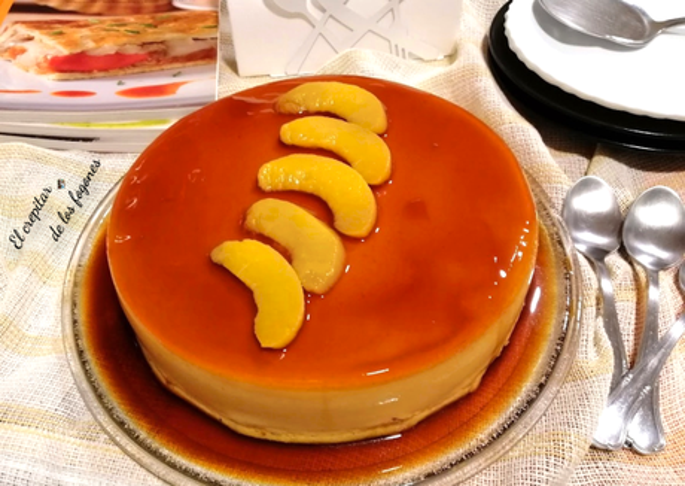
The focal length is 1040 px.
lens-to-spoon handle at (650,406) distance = 21.1 inches
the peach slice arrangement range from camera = 19.9 inches
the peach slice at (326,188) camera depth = 20.6 inches
